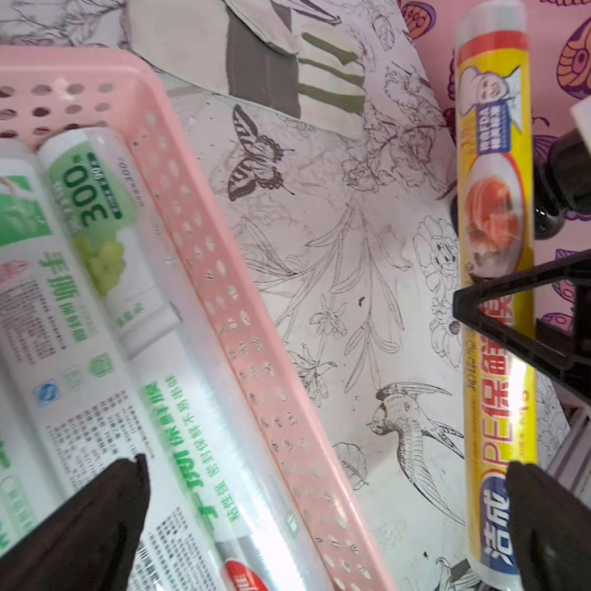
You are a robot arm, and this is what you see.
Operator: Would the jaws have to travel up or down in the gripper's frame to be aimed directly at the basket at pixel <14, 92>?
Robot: up
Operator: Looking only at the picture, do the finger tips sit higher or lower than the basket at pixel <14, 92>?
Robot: lower
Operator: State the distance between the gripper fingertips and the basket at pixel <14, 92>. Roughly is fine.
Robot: ~8 inches
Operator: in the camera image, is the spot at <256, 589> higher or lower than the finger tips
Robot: lower
